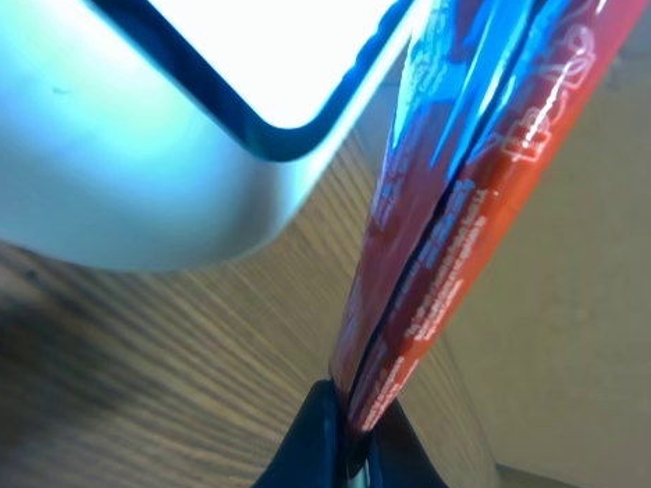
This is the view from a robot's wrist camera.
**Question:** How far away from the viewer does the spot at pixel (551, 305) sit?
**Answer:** 0.307m.

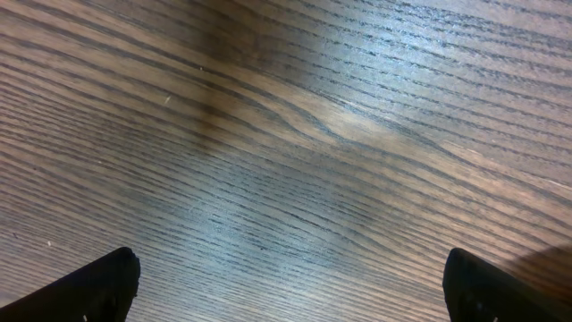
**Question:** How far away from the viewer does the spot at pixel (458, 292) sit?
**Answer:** 0.079m.

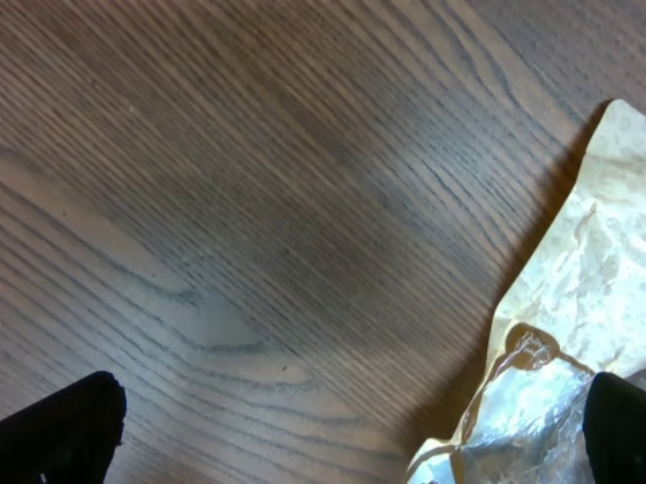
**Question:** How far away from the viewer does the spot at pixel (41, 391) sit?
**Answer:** 0.212m.

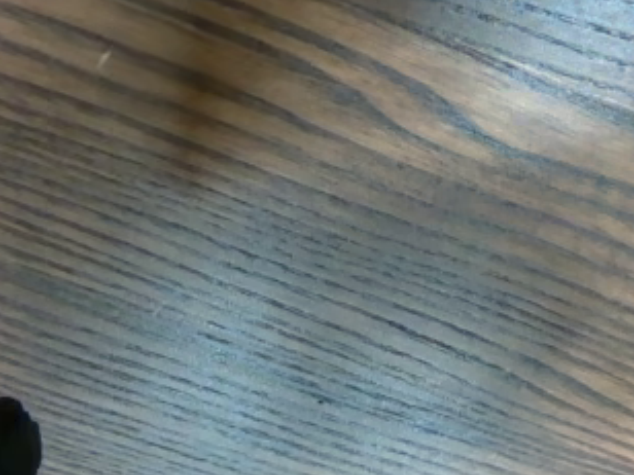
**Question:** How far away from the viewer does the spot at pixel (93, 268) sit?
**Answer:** 0.143m.

